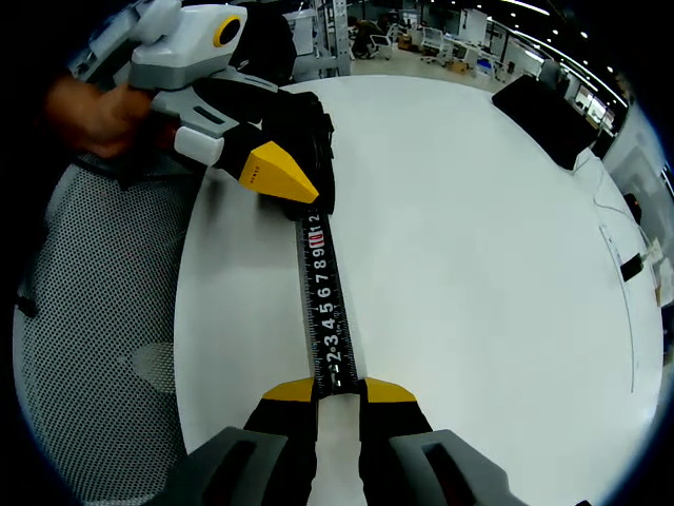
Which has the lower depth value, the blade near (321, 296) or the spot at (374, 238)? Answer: the blade near (321, 296)
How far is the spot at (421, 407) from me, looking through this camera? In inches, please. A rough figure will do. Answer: 5 inches
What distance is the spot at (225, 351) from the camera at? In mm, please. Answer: 138 millimeters
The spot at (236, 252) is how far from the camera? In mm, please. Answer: 171 millimeters
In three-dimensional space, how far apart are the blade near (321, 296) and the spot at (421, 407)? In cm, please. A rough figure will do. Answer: 10 centimeters
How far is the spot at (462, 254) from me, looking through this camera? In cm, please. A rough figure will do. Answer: 16 centimeters
